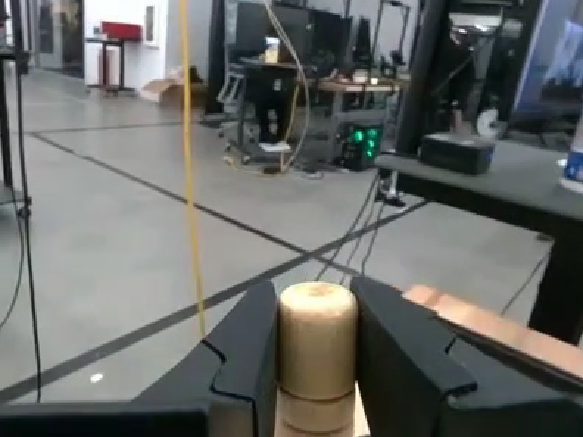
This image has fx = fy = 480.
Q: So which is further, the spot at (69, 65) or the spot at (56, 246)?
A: spot at (69, 65)
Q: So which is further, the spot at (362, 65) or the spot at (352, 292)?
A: spot at (362, 65)
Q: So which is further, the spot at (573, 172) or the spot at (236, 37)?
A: spot at (236, 37)
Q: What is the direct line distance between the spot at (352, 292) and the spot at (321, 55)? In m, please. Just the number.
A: 5.24
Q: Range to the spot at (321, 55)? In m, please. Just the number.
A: 5.03
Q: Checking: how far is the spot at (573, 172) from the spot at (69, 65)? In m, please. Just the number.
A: 7.12
